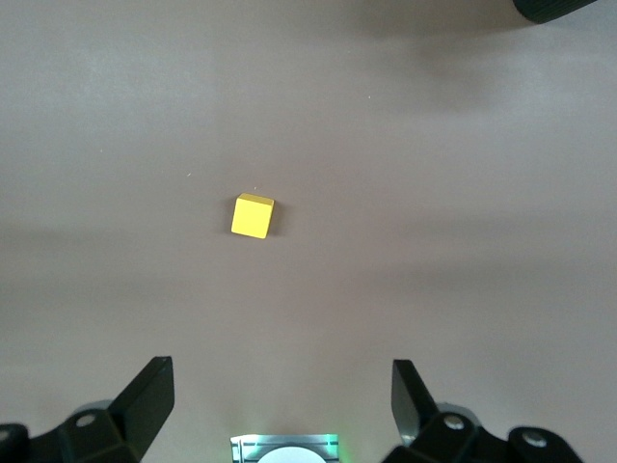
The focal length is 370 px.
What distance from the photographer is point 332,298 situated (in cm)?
60.0

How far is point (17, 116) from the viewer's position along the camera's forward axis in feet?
1.733

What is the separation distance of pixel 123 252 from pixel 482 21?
2.029 ft

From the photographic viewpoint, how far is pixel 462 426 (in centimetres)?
10.2

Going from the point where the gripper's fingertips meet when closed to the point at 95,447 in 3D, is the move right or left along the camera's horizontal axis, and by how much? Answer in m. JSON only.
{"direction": "left", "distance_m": 0.045}

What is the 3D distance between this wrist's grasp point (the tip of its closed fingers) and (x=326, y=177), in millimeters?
416

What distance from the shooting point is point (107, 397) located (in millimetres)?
645

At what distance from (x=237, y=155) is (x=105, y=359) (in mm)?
413

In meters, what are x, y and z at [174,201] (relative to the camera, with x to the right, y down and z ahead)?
(-0.205, -0.048, 0.561)

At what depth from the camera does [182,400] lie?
0.647 meters

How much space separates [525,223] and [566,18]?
28.4cm

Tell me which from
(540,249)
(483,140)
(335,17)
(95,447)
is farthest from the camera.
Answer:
(540,249)

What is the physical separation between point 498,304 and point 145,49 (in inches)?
25.80

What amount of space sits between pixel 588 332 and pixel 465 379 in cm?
21.6

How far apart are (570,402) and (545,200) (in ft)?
1.223

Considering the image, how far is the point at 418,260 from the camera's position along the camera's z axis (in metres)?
0.585

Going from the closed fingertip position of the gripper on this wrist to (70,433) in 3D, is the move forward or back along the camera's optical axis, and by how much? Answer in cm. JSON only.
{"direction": "back", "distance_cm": 6.3}

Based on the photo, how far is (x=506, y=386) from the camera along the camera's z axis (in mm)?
641

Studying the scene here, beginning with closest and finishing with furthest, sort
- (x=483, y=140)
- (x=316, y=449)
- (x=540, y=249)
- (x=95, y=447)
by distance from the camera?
(x=95, y=447), (x=483, y=140), (x=540, y=249), (x=316, y=449)

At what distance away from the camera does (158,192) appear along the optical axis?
55.7 cm

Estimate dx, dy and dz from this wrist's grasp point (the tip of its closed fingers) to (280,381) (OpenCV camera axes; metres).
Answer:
(-0.042, 0.195, 0.474)

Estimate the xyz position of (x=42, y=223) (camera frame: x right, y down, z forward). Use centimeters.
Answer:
(-41.2, -1.5, 56.8)

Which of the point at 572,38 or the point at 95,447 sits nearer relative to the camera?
the point at 95,447

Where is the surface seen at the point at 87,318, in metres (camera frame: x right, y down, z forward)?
(-0.367, 0.141, 0.607)

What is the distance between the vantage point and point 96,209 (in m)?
0.563

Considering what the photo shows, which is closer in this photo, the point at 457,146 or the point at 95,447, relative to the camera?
the point at 95,447
